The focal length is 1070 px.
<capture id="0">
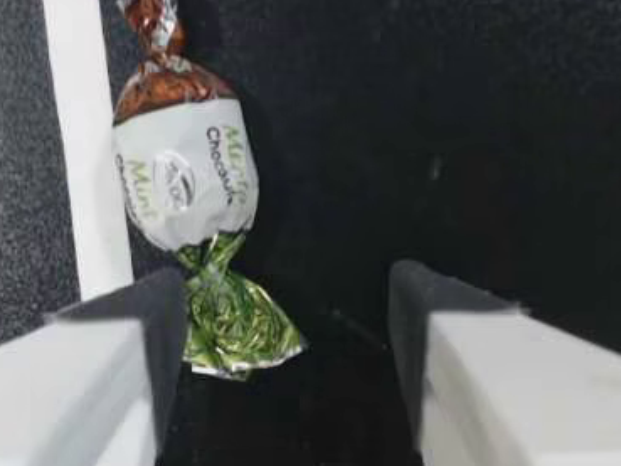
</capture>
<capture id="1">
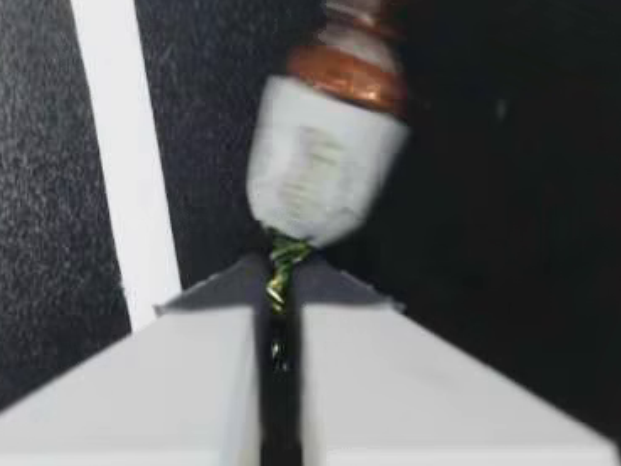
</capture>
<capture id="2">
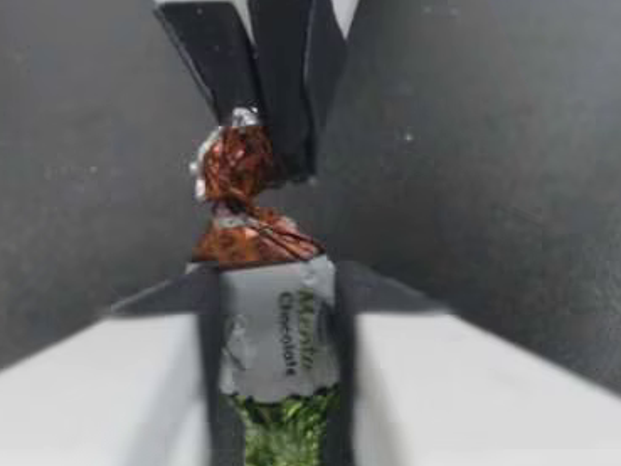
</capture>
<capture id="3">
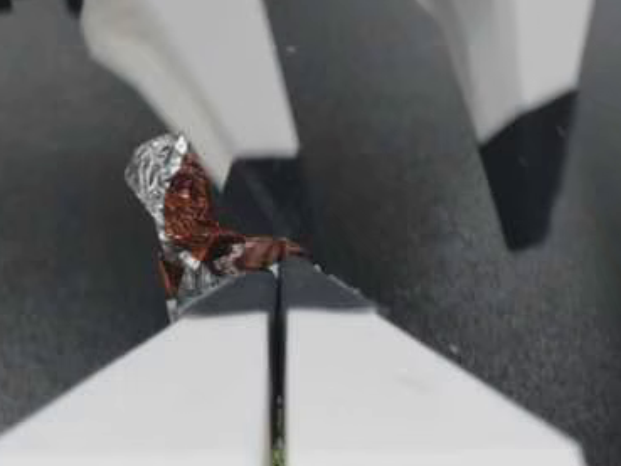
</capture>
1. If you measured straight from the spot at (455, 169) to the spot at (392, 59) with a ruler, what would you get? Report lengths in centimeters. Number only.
5.4
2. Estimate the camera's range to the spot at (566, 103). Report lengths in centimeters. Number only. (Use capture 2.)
41.8
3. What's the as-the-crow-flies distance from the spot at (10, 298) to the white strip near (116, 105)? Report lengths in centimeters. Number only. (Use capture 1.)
3.3
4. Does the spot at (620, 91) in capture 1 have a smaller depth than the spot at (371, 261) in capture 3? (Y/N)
Y
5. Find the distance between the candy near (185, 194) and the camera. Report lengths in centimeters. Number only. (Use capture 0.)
15.4
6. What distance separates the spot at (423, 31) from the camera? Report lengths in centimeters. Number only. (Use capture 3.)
41.0
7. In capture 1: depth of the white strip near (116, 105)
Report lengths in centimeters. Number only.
15.4
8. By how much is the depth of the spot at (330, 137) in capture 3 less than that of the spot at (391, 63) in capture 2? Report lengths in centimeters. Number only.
6.3
